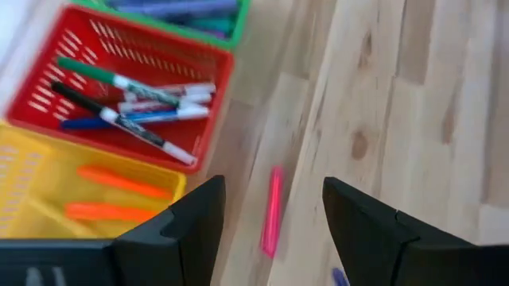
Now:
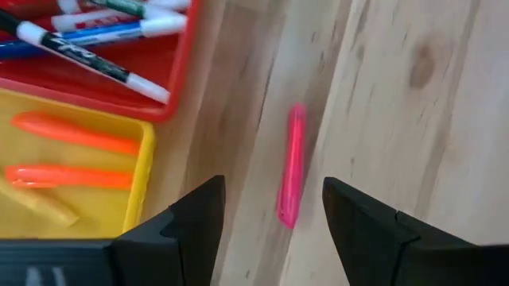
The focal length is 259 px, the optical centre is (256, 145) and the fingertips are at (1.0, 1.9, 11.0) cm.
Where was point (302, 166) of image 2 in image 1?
[279, 211]
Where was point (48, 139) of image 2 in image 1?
[99, 184]
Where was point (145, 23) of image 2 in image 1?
[180, 110]
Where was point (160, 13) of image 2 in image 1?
[190, 105]
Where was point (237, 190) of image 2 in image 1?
[232, 231]
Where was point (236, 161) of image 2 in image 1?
[232, 209]
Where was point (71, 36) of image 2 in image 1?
[132, 117]
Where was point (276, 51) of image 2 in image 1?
[262, 131]
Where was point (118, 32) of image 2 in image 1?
[163, 116]
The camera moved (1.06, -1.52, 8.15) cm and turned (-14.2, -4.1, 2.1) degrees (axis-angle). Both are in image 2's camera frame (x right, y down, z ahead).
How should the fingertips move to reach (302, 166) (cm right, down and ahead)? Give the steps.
Same point in image 1: (279, 211)
Lens distortion: small
With the camera's turn undone = (279, 211) rotated by (14.2, 4.1, -2.1) degrees = (298, 145)
Shift in y = 145 - 166 = -21 px
Pixels from centre = 145 - 145 = 0 px
Depth = (focal length * move down - pixels from centre * move ahead) / shift = (259 * (-1.52) - 0 * 8.15) / (-21) = (-393.68 - 0) / (-21) = -393.68 / (-21) = 18.7 cm
Right of the camera = (x - centre x) * depth / focal length = (302 - 256) * 18.7 / 259 = 3.3 cm
Down from the camera = (y - centre y) * depth / focal length = (166 - 145) * 18.7 / 259 = 1.5 cm
From the fingertips = (right, down, depth) - fingertips = (3.3, 1.5, 18.7) - (1.0, 1.9, 11.0) = (2.3, -0.4, 7.7) cm
Between the fingers? no
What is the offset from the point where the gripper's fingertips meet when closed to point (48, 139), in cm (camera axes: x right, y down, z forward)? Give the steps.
Same point in image 1: (99, 184)
Lens distortion: small
With the camera's turn undone = (99, 184) rotated by (14.2, 4.1, -2.1) degrees = (125, 124)
Shift in x = 125 - 48 = 77 px
Pixels from centre = 125 - 256 = -131 px
Depth = (focal length * move right - pixels from centre * move ahead) / shift = (259 * 1.06 - (-131) * 8.15) / 77 = (274.54 - (-1067.65)) / 77 = 1342.19 / 77 = 17.4 cm
Right of the camera ≈ -14.2 cm
Down from the camera ≈ -0.4 cm
From the fingertips = (right, down, depth) - fingertips = (-14.2, -0.4, 17.4) - (1.0, 1.9, 11.0) = (-15.2, -2.3, 6.4) cm
Between the fingers? no
